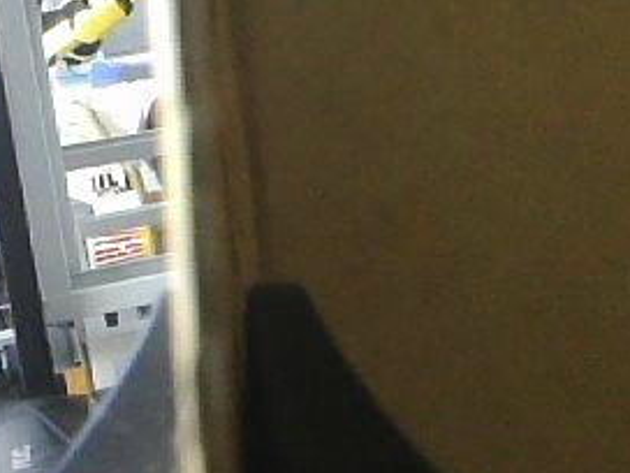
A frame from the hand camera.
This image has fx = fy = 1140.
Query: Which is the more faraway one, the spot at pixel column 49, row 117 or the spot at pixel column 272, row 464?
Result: The spot at pixel column 49, row 117
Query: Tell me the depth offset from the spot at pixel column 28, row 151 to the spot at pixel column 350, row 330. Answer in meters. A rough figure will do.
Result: -1.3 m
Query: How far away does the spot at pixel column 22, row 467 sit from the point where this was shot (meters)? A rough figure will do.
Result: 1.5 m
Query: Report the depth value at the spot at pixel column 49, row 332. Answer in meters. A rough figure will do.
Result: 1.6 m
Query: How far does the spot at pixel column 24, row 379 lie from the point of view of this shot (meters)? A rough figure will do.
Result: 1.6 m
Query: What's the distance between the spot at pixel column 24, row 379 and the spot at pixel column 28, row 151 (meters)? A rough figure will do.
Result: 0.3 m
